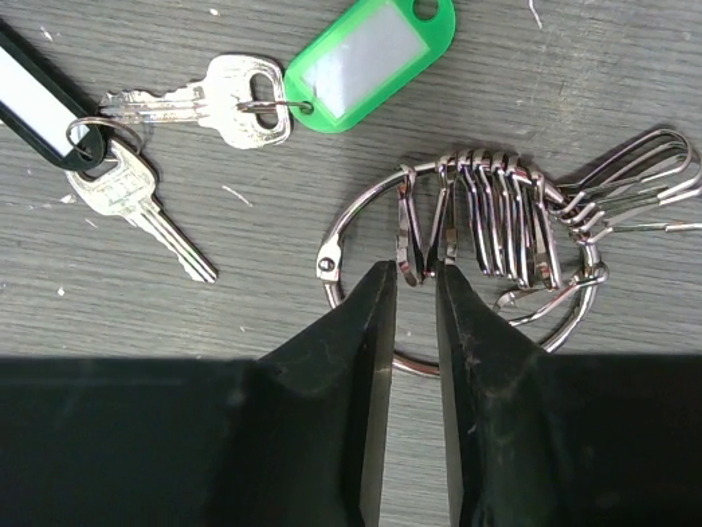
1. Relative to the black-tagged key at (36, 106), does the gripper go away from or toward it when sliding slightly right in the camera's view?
away from
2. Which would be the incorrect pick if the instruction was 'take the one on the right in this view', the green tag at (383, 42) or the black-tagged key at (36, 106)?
the black-tagged key
